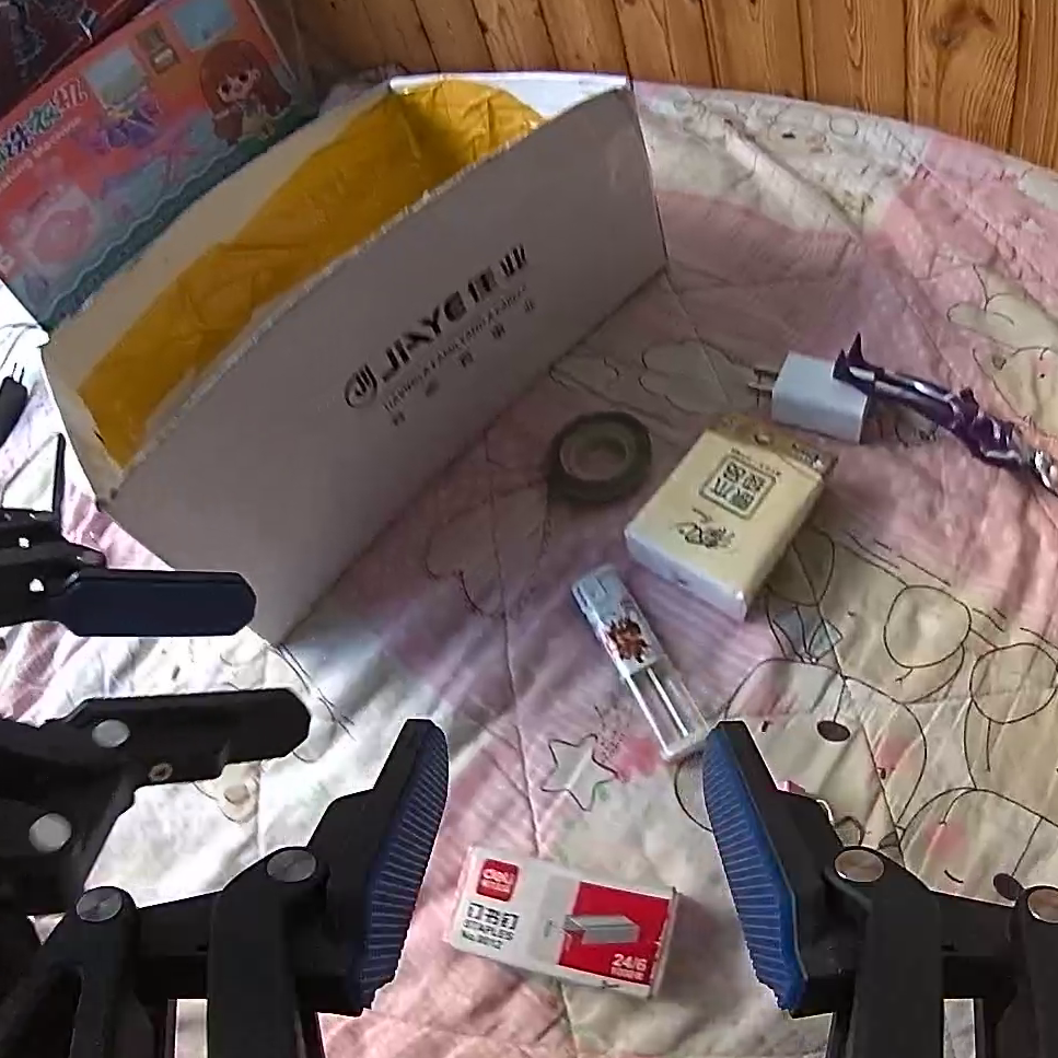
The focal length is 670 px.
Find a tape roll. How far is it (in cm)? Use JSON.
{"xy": [602, 458], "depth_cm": 29.8}
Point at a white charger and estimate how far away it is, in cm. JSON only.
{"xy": [821, 396], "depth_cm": 27.0}
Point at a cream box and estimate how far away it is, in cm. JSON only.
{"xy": [728, 516], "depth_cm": 24.3}
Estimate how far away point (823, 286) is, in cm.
33.2
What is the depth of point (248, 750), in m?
0.131
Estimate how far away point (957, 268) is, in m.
0.317
